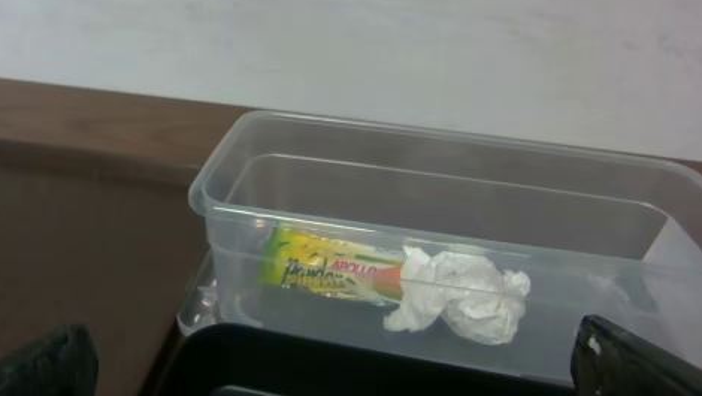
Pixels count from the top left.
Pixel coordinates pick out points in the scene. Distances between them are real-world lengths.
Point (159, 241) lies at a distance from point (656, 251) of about 14.4 inches.
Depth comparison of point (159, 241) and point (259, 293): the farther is point (159, 241).
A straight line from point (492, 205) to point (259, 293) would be 7.5 inches long.
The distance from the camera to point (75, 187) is 16.3 inches.
